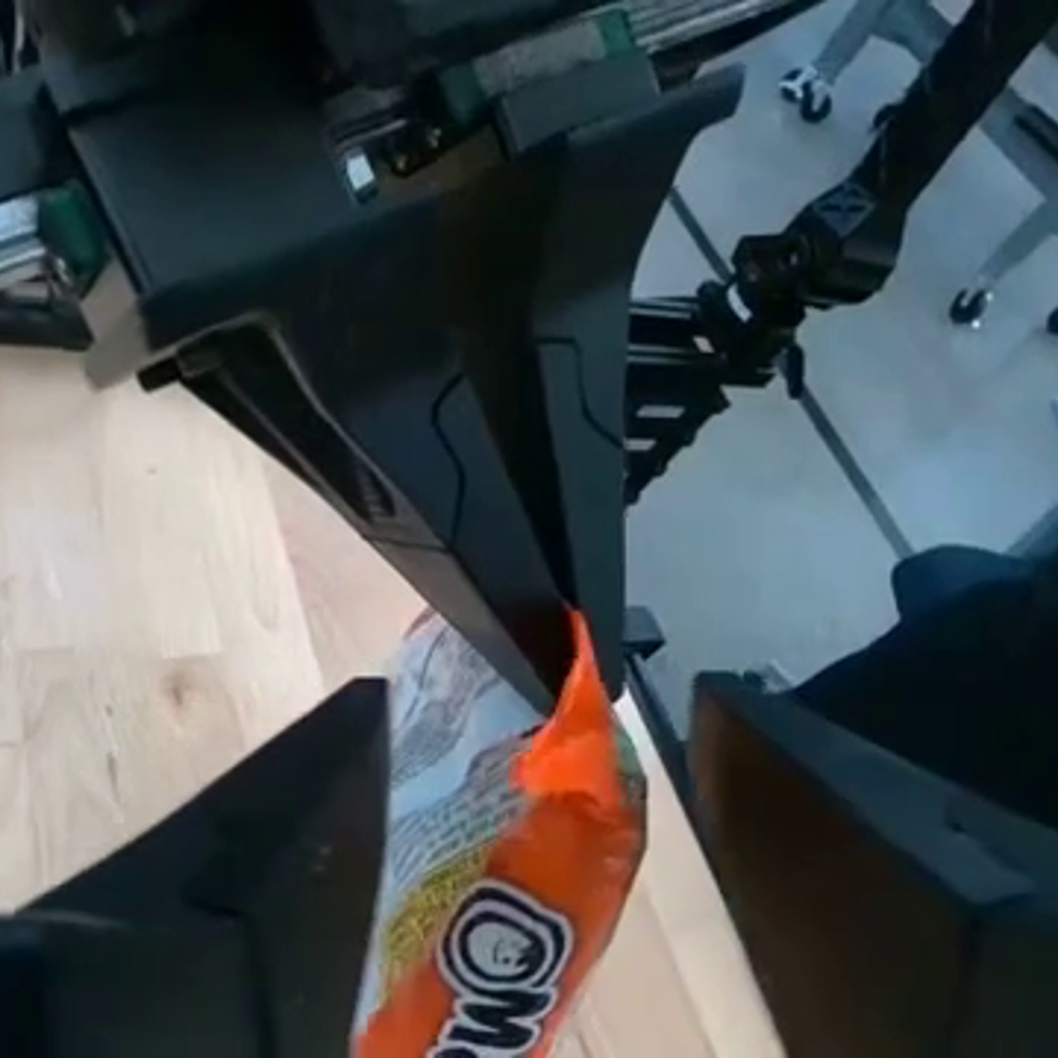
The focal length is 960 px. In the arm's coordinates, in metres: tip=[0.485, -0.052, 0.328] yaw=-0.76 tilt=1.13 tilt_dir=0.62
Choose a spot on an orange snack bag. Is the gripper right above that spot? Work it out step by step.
Orange snack bag: pixel (512, 915)
Spot straight below the gripper: (533, 704)
Offset right in the image: about 0.003 m
Offset up in the image: about -0.018 m
Image right, in the arm's axes = (cos(yaw), sin(yaw)) = (cos(-0.76), sin(-0.76)) = (0.725, -0.689)
Image up, in the arm's axes = (-sin(yaw), cos(yaw)) = (0.689, 0.725)
Move = offset right * image right + offset up * image up = 0.003 * (0.725, -0.689) + (-0.018) * (0.689, 0.725) = (-0.010, -0.015) m
Target = tip + move = (0.485, -0.052) + (-0.010, -0.015) = (0.475, -0.067) m
Length of the move = sqrt((-0.010)^2 + (-0.015)^2) = 0.018 m
Lined up (within 0.02 m)? 0.018 < 0.02, so yes
